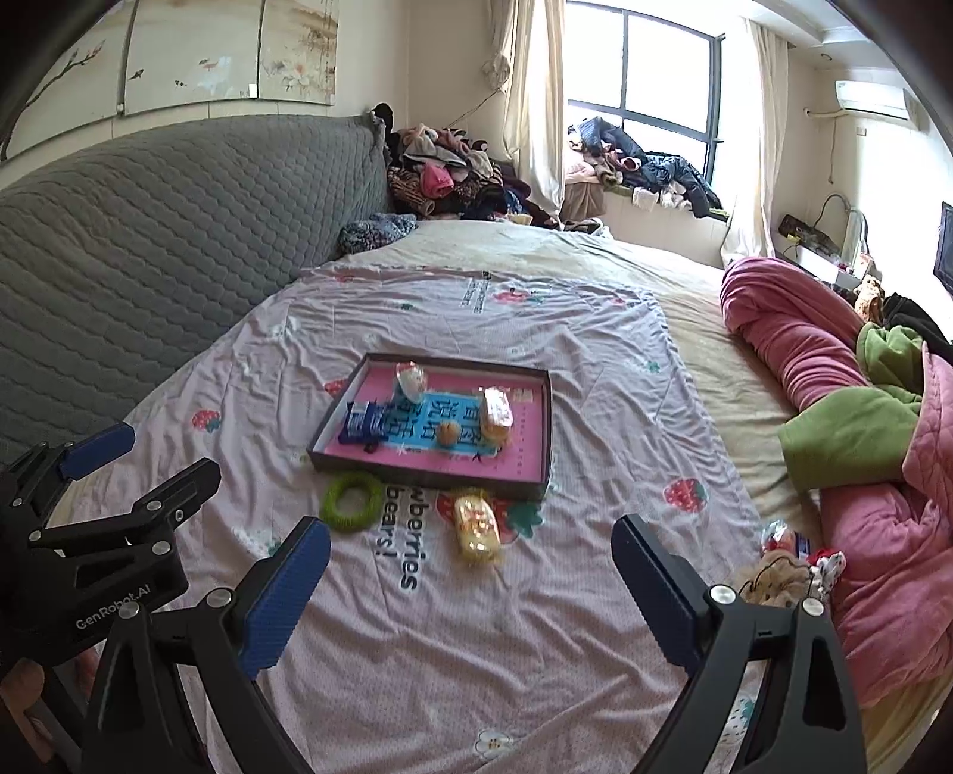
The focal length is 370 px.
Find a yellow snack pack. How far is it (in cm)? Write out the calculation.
Position in the image: (476, 525)
Opposite edges: (456, 532), (497, 523)
Size in pixels = √((497 − 456)² + (532 − 523)²) = 42 px
Physical size ≈ 4.4 cm
Depth = focal length × physical size / size in pixels = 370 × 4.4 / 42 = 38.8 cm
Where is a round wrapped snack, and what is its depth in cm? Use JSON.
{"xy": [411, 376], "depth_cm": 52.2}
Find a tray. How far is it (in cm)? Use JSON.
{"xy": [539, 417], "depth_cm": 53.1}
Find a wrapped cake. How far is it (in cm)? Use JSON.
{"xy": [497, 411], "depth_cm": 50.0}
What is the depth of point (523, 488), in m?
0.415
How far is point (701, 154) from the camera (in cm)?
223.6
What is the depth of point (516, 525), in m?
0.397
